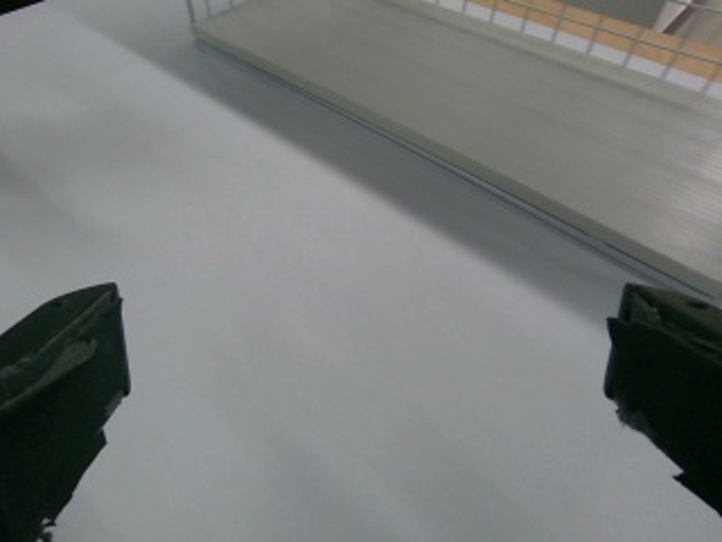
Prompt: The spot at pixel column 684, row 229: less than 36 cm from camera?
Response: Yes.

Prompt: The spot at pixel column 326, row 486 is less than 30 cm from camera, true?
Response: Yes.

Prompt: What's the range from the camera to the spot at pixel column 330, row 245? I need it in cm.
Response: 25.9

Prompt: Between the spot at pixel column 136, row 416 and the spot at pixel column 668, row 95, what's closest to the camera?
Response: spot at pixel column 136, row 416

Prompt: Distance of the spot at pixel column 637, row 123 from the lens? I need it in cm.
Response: 31.0

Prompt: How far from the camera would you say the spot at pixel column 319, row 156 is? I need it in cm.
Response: 30.3

